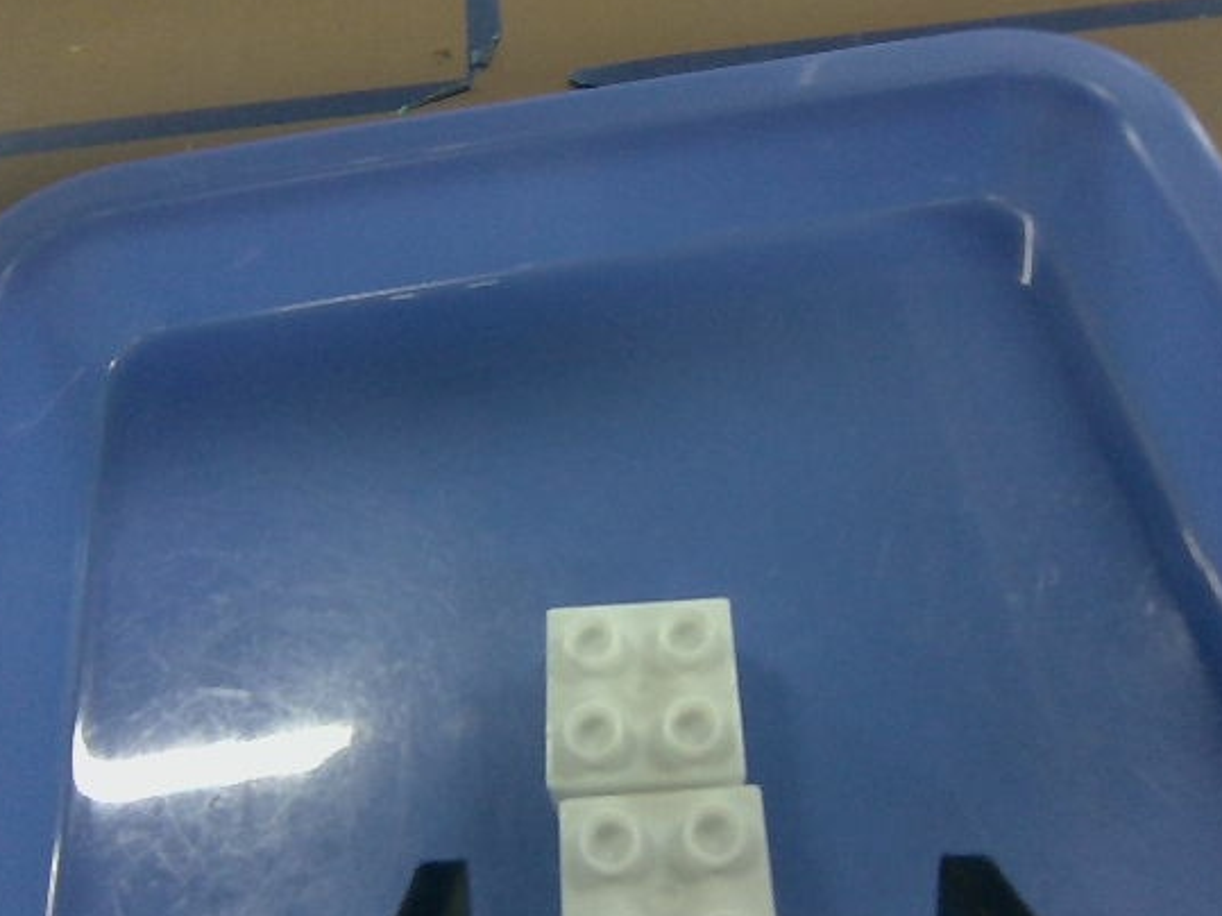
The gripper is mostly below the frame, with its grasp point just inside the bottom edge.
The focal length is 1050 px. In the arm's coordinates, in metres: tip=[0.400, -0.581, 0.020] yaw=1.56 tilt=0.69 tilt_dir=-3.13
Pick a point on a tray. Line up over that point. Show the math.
Tray: at (576, 166)
Spot straight below the gripper: (701, 905)
Error right in the picture ≈ -0.020 m
Error up in the picture ≈ 0.158 m
Picture right, in the arm's axes = (cos(yaw), sin(yaw)) = (cos(1.56), sin(1.56)) = (0.011, 1.000)
Picture up, in the arm's axes = (-sin(yaw), cos(yaw)) = (-1.000, 0.011)
Move = error right * picture right + error up * picture up = -0.020 * (0.011, 1.000) + 0.158 * (-1.000, 0.011) = (-0.158, -0.018) m
New position = tip + move = (0.400, -0.581) + (-0.158, -0.018) = (0.242, -0.599) m
Length of the move = sqrt((-0.158)^2 + (-0.018)^2) = 0.159 m
Lined up before moving (within 0.02 m)? 0.159 >= 0.02, so no
